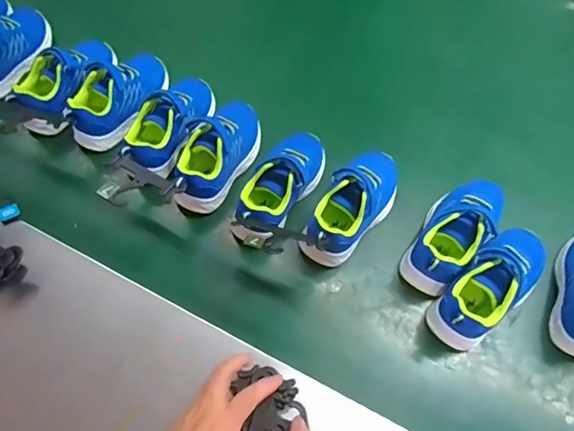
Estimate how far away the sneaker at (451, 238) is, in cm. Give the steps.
Opposite edges: (496, 184), (406, 282)
True span across the view ≈ 15.3 cm
Span in pixels = sqrt((496 - 406)^2 + (282 - 184)^2) = 133 px
Focal length ≈ 460 px
Distance = focal length * true span / span in pixels = 460 * 15.3 / 133 = 52.9 cm
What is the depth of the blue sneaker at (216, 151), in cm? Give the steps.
Opposite edges: (251, 107), (177, 205)
True span across the view ≈ 15.5 cm
Span in pixels = sqrt((251 - 177)^2 + (205 - 107)^2) = 123 px
Distance = focal length * true span / span in pixels = 460 * 15.5 / 123 = 58.0 cm
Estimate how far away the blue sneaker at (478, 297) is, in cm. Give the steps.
Opposite edges: (438, 339), (539, 238)
True span across the view ≈ 15.4 cm
Span in pixels = sqrt((539 - 438)^2 + (339 - 238)^2) = 143 px
Distance = focal length * true span / span in pixels = 460 * 15.4 / 143 = 49.5 cm
